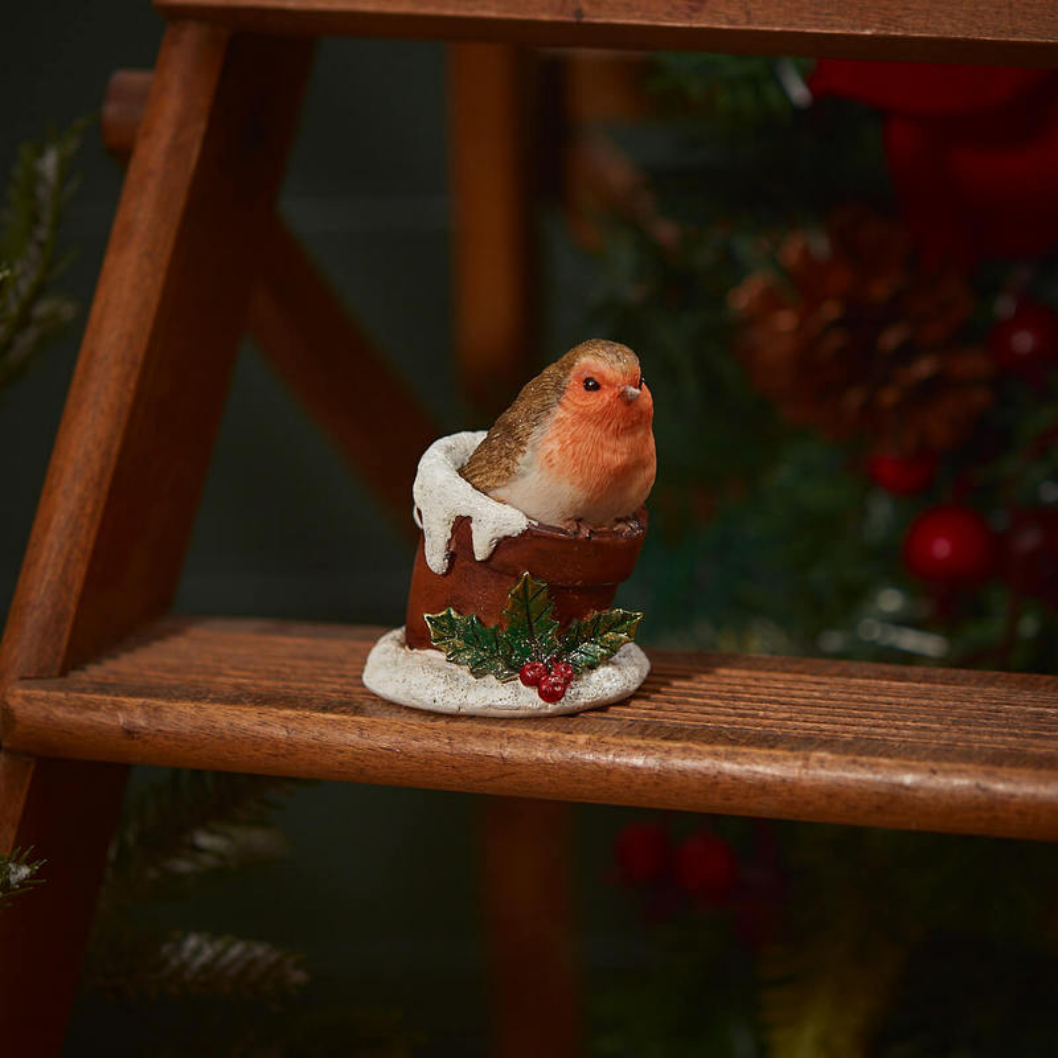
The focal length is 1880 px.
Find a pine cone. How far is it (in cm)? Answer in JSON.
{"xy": [864, 337], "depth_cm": 60.3}
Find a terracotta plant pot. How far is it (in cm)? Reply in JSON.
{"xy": [517, 556], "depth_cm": 46.6}
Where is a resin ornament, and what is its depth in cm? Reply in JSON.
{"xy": [530, 550], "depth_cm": 46.5}
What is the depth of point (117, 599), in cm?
50.4
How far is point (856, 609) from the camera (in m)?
0.67
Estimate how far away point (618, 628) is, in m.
0.47
